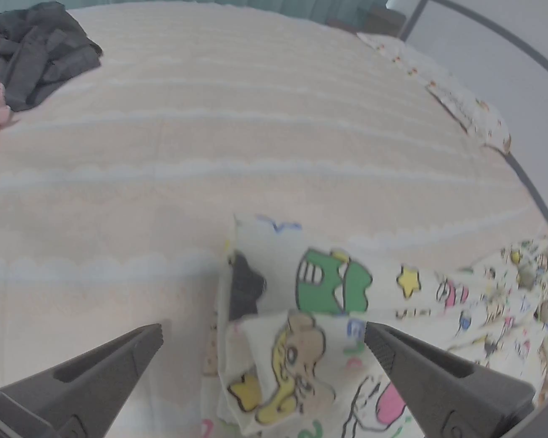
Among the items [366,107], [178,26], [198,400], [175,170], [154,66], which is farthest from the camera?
[178,26]

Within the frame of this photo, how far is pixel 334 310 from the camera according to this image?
0.347 ft

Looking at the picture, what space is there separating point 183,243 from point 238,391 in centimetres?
8.5

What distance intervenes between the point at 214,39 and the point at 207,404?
20.47 inches

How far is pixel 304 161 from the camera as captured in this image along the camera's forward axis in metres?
0.19

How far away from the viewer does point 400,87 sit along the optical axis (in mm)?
494

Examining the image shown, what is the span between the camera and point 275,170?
0.18 m

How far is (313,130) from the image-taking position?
22.5cm

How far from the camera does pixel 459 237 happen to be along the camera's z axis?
0.21 m

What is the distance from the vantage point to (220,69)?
26.3cm

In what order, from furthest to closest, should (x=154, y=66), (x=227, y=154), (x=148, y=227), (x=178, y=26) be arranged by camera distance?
(x=178, y=26)
(x=154, y=66)
(x=227, y=154)
(x=148, y=227)

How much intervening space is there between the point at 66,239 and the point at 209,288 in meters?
0.10

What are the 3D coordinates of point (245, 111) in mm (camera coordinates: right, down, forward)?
(-29, -113, 213)

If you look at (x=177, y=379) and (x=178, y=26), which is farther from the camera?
(x=178, y=26)

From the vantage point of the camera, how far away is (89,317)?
0.09 m

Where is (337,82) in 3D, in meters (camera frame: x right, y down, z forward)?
(0.117, -0.246, 0.346)

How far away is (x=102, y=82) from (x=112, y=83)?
0.02 m

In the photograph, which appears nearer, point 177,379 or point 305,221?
point 177,379

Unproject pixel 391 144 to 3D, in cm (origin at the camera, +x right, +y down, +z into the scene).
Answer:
(16.0, -10.1, 26.6)

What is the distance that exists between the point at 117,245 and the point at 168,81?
0.704ft

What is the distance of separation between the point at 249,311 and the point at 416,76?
930 mm

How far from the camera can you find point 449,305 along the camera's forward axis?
0.13 meters

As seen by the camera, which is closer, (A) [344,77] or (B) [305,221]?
(B) [305,221]
